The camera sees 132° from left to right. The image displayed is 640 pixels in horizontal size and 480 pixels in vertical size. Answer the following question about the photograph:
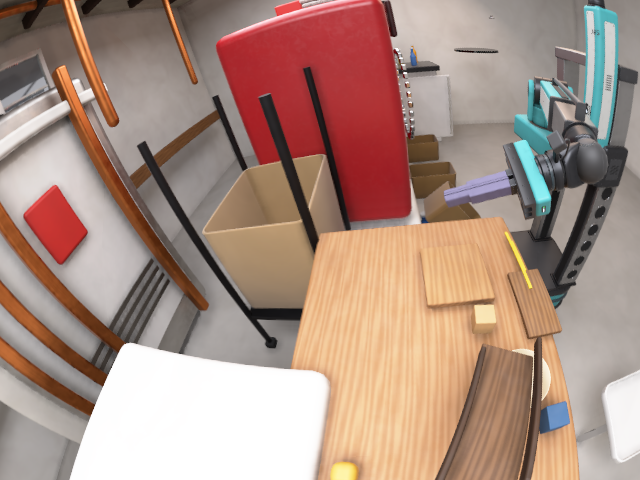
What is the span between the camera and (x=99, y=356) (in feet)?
3.19

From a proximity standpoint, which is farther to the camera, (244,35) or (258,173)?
(258,173)

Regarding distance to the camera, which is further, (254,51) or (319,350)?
(254,51)

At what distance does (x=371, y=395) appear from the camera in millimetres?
514

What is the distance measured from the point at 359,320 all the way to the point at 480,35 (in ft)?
12.69

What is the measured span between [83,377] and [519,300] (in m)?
1.71

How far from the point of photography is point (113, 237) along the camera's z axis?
3.848 feet

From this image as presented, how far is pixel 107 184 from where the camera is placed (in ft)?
3.61

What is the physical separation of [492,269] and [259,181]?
47.68 inches

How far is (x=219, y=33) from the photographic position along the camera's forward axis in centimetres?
289.9

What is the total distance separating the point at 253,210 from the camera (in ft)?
4.85

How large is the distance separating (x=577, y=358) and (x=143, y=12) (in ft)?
16.49

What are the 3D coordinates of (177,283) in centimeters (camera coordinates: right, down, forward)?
(-90.2, 27.5, 158.1)

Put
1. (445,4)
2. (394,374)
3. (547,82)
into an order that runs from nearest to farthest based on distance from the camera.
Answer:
(394,374) → (547,82) → (445,4)

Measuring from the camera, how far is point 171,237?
9.265 ft

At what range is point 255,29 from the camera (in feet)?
3.18

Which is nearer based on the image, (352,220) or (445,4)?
(352,220)

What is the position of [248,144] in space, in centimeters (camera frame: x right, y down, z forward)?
(-112.5, -150.3, 408.5)

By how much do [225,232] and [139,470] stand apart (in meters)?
0.84

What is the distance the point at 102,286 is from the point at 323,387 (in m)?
1.23

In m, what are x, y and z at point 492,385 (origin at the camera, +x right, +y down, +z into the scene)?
(0.275, 0.232, 0.340)

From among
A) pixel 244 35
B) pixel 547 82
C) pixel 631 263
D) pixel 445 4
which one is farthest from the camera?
pixel 445 4

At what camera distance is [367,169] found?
4.518 ft
